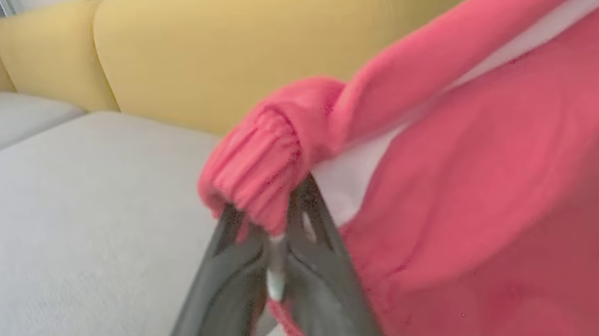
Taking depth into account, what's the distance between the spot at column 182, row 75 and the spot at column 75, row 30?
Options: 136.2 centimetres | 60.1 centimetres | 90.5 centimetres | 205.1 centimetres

60.1 centimetres

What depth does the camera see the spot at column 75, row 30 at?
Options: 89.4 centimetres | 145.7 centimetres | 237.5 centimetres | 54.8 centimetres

145.7 centimetres

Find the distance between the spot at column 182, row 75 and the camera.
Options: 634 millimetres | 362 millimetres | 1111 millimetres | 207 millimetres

1111 millimetres

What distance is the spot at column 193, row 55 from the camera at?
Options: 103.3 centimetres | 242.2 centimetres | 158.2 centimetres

103.3 centimetres

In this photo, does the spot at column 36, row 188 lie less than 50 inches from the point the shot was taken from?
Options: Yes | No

Yes

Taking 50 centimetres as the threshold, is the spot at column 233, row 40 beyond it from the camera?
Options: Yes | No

Yes

